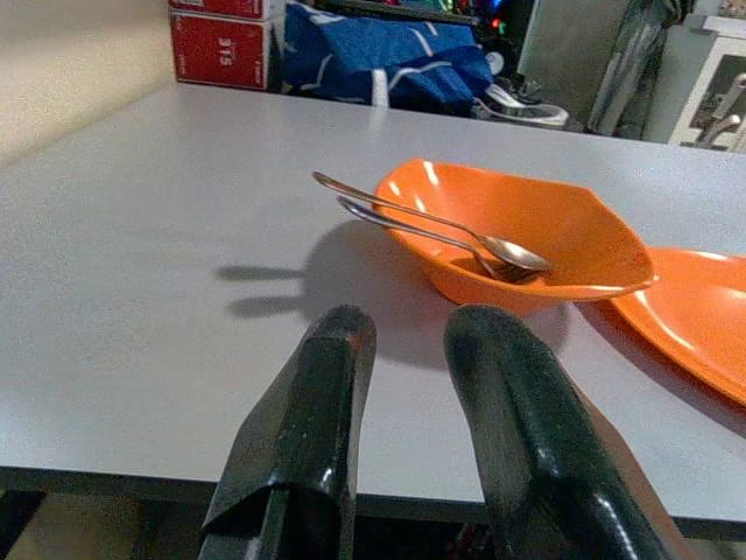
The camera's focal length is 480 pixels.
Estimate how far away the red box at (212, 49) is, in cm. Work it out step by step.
Actual size ≈ 17.0 cm
Edge pixels: (173, 46), (278, 55)
Size in the image = √((278 − 173)² + (55 − 46)²) = 105 px
Depth = focal length × actual size / size in the image = 480 × 17.0 / 105 = 77.7 cm
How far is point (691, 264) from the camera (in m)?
0.402
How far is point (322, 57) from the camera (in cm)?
78.0
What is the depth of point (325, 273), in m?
0.340
